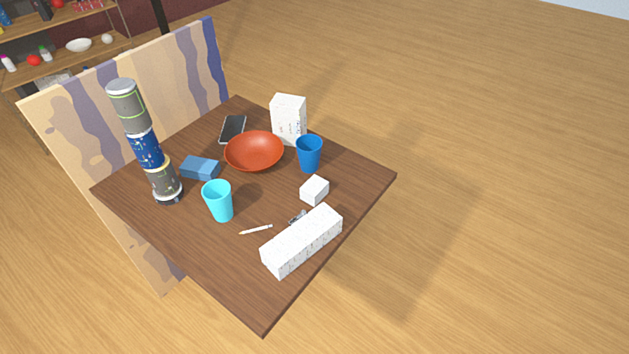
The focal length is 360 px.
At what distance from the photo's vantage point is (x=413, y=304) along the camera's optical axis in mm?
1749

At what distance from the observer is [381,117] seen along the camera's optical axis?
273.7cm

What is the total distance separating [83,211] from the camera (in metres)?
2.155

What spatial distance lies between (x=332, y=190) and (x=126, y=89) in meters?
0.612

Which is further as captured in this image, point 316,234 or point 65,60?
point 65,60

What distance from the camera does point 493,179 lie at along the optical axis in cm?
229.7

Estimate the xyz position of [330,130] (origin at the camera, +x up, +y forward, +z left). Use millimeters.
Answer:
(340, 2642, -120)

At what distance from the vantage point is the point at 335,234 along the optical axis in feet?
3.263

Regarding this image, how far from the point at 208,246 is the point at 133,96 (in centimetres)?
42.3

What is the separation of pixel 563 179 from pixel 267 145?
203.4 centimetres

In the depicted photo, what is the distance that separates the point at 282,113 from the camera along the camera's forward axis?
115.6 centimetres

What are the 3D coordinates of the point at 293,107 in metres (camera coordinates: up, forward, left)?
(0.218, 1.130, 0.067)

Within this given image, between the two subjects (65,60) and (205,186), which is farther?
(65,60)

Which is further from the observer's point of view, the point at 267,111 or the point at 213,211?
the point at 267,111

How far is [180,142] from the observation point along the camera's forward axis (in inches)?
50.09

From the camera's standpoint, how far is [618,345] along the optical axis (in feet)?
5.289

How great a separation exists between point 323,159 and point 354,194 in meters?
0.178
